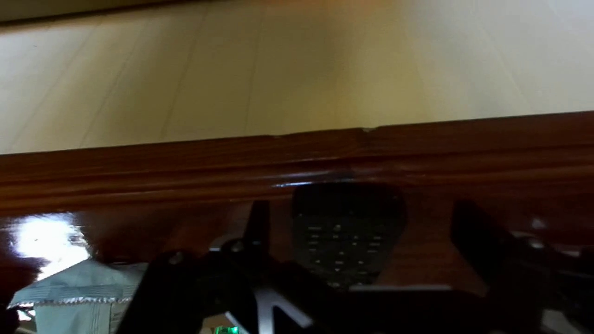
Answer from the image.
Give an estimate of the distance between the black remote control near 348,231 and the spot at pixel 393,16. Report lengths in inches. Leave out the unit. 13.4
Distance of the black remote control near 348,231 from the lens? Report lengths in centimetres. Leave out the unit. 17.9
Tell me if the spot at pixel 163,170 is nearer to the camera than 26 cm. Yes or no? yes
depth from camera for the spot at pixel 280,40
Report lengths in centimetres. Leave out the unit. 41.3
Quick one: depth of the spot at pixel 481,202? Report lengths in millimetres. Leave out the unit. 185
